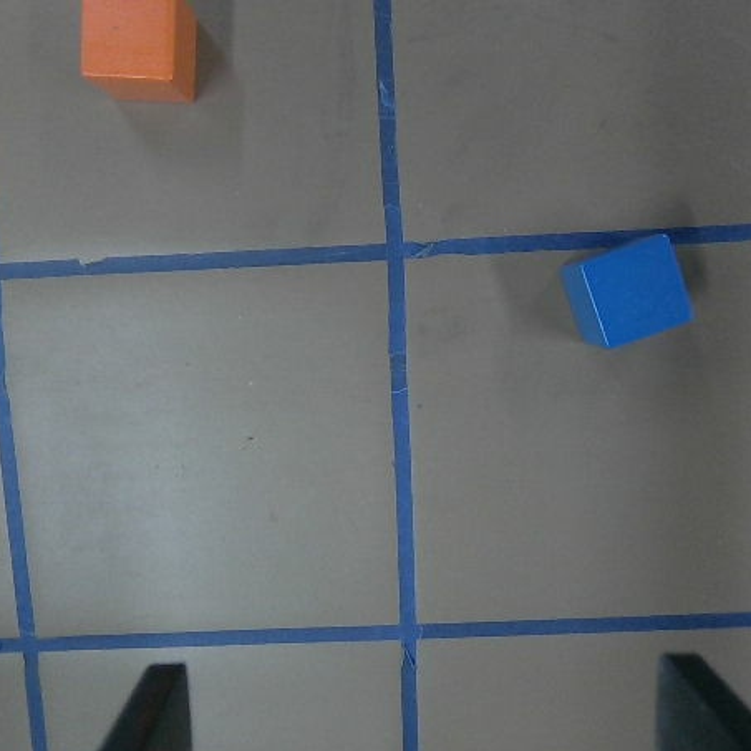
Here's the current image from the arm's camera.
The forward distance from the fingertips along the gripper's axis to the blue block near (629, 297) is 26 cm.
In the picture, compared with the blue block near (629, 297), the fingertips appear lower.
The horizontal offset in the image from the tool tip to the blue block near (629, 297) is 13 cm right.
